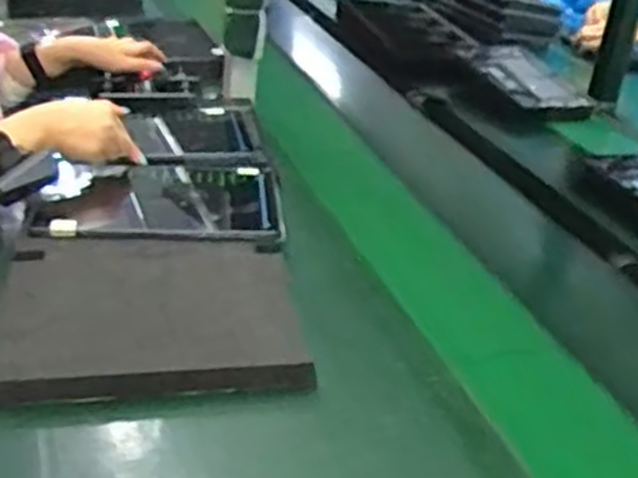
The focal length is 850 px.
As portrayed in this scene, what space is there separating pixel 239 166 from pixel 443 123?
51.3cm

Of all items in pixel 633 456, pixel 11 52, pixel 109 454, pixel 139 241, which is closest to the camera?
pixel 109 454

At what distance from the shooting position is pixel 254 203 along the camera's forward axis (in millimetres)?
960

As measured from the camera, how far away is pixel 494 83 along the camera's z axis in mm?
1515

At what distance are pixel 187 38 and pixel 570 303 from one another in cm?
83.2

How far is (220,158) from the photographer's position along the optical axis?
40.90 inches

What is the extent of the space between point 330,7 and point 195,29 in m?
0.764

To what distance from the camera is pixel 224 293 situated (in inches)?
31.09

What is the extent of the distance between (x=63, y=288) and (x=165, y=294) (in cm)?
9.1

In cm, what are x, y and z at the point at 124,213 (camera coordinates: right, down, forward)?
(-21.6, -2.9, 95.5)

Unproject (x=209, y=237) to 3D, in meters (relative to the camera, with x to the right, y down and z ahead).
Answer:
(-0.111, -0.001, 0.868)

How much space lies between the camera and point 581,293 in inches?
60.89

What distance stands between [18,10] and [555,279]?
3.633ft

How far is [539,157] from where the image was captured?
4.653ft

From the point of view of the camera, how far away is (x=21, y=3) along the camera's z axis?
155.1 cm

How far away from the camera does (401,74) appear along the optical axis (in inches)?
64.90

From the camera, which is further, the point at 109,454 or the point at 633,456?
the point at 633,456

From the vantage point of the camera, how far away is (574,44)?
1918 mm

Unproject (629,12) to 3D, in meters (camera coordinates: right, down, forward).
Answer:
(0.542, -0.396, 1.481)

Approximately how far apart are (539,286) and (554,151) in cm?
35.2

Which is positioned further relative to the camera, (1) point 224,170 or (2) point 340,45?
(2) point 340,45

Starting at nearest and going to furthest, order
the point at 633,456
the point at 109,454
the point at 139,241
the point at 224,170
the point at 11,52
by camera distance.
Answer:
the point at 109,454
the point at 633,456
the point at 139,241
the point at 224,170
the point at 11,52

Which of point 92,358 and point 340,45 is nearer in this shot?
point 92,358
